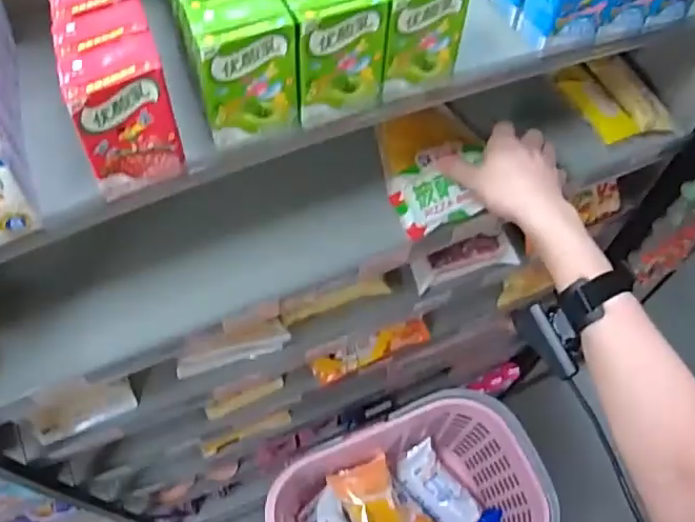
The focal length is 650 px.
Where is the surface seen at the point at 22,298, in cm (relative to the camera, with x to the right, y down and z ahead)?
(-32.7, 3.6, 59.3)

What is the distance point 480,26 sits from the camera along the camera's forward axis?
0.587m

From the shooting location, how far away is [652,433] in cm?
43.2

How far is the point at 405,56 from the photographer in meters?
0.471

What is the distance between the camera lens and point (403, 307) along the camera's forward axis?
852 mm

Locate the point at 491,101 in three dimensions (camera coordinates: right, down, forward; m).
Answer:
(0.165, -0.184, 0.717)

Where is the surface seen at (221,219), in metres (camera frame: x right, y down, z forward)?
(-0.131, -0.044, 0.669)

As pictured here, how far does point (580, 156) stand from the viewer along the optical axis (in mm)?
720

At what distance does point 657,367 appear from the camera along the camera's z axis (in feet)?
1.446

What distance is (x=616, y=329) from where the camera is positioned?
18.45 inches

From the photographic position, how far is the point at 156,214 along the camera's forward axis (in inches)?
25.42

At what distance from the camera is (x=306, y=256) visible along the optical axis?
2.295 feet
